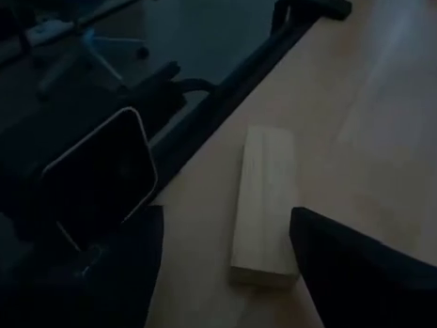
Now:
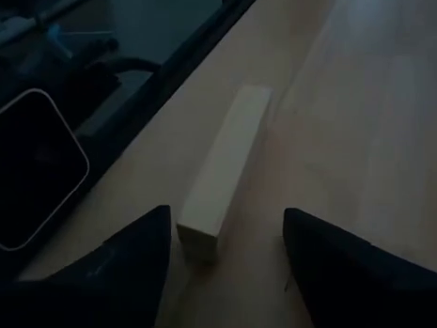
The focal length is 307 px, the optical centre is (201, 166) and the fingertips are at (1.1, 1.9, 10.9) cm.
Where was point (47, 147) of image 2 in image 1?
[128, 160]
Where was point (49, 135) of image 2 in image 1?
[132, 150]
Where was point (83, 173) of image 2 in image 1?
[150, 187]
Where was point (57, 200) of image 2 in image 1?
[127, 211]
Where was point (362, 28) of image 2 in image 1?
[415, 66]
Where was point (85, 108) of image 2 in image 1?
[156, 124]
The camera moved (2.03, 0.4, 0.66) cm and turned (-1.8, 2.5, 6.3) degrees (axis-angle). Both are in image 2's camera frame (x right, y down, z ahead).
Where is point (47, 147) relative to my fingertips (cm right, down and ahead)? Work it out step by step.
Same point in image 1: (128, 160)
Lens distortion: small
With the camera's turn undone = (128, 160) rotated by (1.8, -2.5, -6.3) degrees = (113, 159)
Shift in x = 113 - 47 = 66 px
Pixels from centre = 113 - 201 = -88 px
Depth = (focal length · move right - pixels from centre · move ahead) / shift = (307 · 2.03 - (-88) · 0.66) / 66 = (623.21 - (-58.08)) / 66 = 681.29 / 66 = 10.3 cm
Right of the camera = (x - centre x) · depth / focal length = (47 - 201) · 10.3 / 307 = -5.2 cm
Down from the camera = (y - centre y) · depth / focal length = (147 - 166) · 10.3 / 307 = -0.6 cm
From the fingertips = (right, down, depth) - fingertips = (-5.2, -0.6, 10.3) - (1.1, 1.9, 10.9) = (-6.3, -2.5, -0.6) cm
If I closed now, would that point be between the fingertips? no
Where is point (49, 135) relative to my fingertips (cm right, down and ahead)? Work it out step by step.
Same point in image 1: (132, 150)
Lens distortion: small
With the camera's turn undone = (132, 150) rotated by (1.8, -2.5, -6.3) degrees = (116, 149)
Shift in x = 116 - 49 = 67 px
Pixels from centre = 116 - 201 = -85 px
Depth = (focal length · move right - pixels from centre · move ahead) / shift = (307 · 2.03 - (-85) · 0.66) / 67 = (623.21 - (-56.1)) / 67 = 679.31 / 67 = 10.1 cm
Right of the camera = (x - centre x) · depth / focal length = (49 - 201) · 10.1 / 307 = -5.0 cm
Down from the camera = (y - centre y) · depth / focal length = (135 - 166) · 10.1 / 307 = -1.0 cm
From the fingertips = (right, down, depth) - fingertips = (-5.0, -1.0, 10.1) - (1.1, 1.9, 10.9) = (-6.1, -2.9, -0.8) cm
If I closed now, would that point be between the fingertips? no
